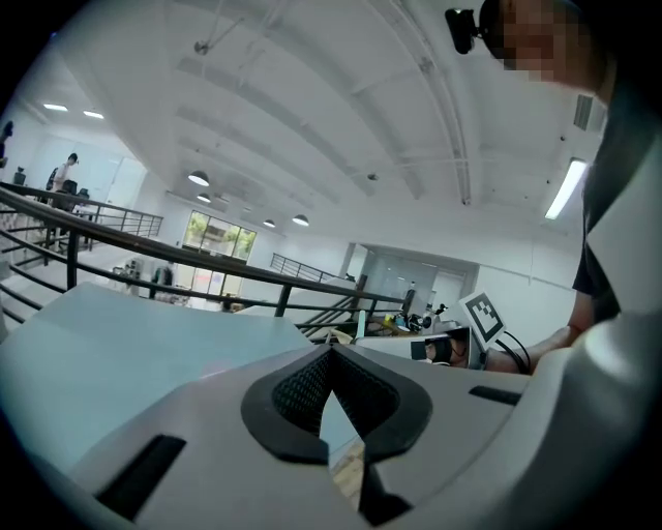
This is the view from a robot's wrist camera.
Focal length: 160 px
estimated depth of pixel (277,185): 5.15 m.
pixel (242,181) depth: 5.09 m.
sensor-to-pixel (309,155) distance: 3.58 m.
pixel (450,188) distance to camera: 2.85 m.
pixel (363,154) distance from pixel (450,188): 2.15 m.
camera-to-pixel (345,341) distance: 1.23 m.
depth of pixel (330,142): 3.00 m.
